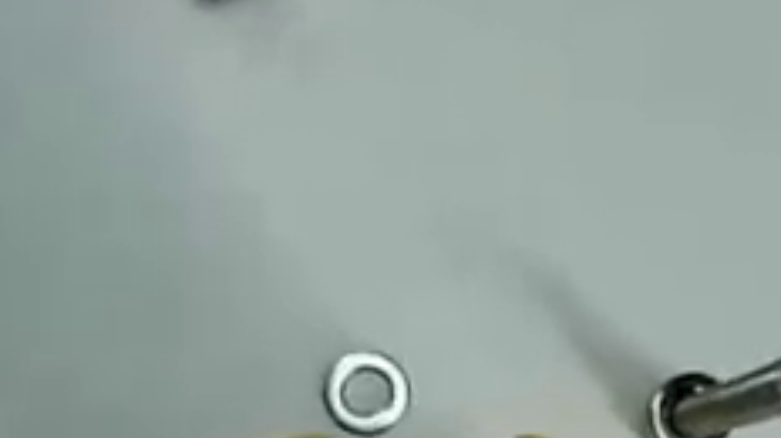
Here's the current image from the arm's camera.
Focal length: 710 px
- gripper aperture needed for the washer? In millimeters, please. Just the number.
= 20
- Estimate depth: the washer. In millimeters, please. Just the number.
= 153
